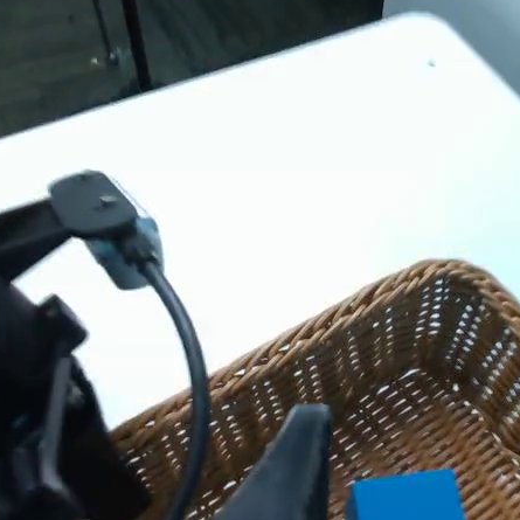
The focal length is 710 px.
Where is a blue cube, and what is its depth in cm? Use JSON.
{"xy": [407, 504], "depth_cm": 32.0}
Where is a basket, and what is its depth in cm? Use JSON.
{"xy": [501, 352], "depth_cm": 46.3}
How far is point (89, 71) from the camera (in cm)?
185.9
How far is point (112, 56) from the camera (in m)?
1.888
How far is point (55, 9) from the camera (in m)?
1.989
